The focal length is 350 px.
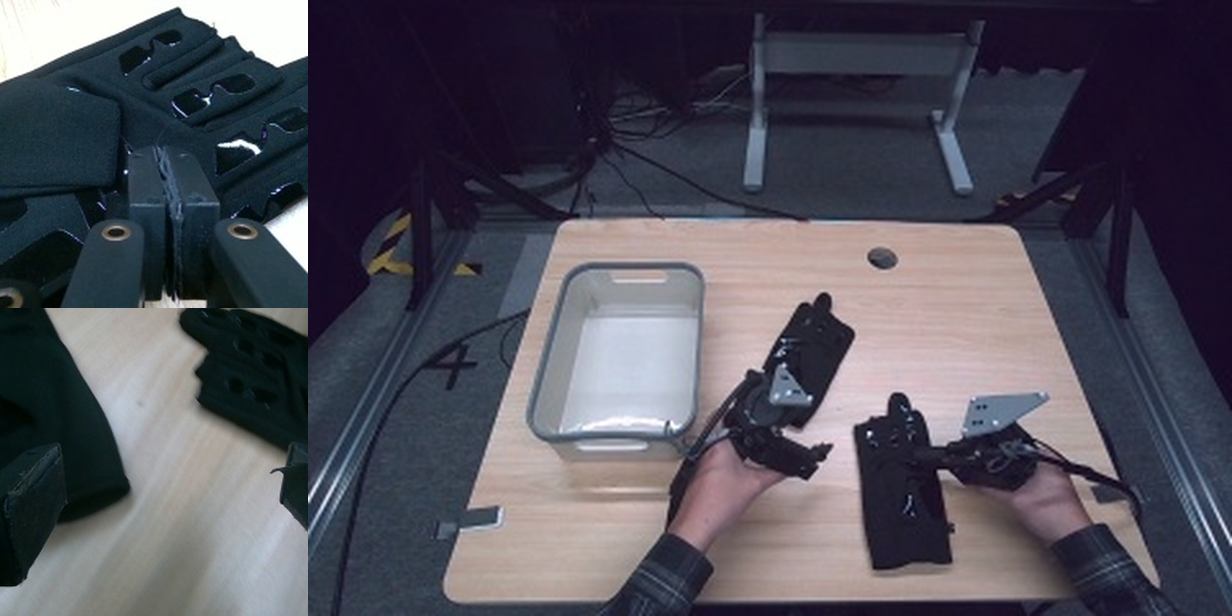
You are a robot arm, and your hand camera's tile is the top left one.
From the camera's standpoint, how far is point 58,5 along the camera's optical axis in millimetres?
175

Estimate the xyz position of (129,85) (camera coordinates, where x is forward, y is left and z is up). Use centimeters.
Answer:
(12.3, 0.9, 2.4)

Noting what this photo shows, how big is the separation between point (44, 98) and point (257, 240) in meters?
0.083

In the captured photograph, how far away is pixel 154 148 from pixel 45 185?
0.108 feet

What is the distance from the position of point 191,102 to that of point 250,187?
1.35 inches

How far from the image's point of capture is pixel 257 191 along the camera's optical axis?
0.324ft

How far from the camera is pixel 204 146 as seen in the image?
0.103 m

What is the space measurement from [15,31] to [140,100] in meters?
0.090

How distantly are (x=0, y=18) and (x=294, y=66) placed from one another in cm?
14.1

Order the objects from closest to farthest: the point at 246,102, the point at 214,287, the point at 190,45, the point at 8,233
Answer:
the point at 214,287
the point at 8,233
the point at 246,102
the point at 190,45

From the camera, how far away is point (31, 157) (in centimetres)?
10.2

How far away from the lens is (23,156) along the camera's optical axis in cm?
10.2

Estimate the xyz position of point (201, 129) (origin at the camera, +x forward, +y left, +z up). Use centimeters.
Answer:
(10.8, -1.4, 0.8)

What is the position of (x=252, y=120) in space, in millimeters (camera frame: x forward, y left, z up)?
(109, -30, 10)

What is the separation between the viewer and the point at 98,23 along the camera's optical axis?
168 millimetres

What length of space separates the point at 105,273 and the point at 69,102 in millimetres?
73

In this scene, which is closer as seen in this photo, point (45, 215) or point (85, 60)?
point (45, 215)

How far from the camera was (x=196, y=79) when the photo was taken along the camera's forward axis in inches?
4.94

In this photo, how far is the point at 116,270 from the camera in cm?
5.6

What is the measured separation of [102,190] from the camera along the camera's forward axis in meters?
0.100

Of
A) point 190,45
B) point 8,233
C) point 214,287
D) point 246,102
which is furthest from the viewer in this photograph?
point 190,45

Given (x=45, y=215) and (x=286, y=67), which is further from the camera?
(x=286, y=67)

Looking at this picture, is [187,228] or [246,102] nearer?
[187,228]
